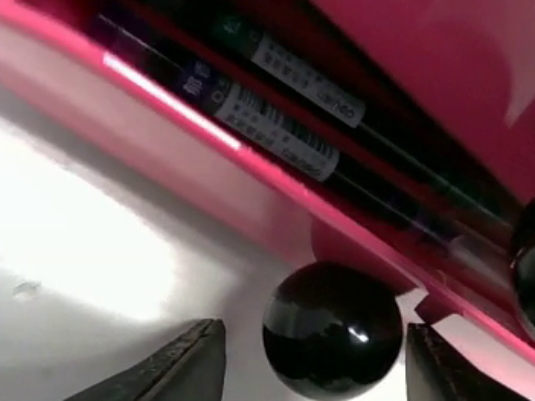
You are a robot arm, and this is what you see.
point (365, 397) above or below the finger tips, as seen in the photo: below
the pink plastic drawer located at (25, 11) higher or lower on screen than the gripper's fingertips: higher
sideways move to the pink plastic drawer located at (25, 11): left by 40 mm
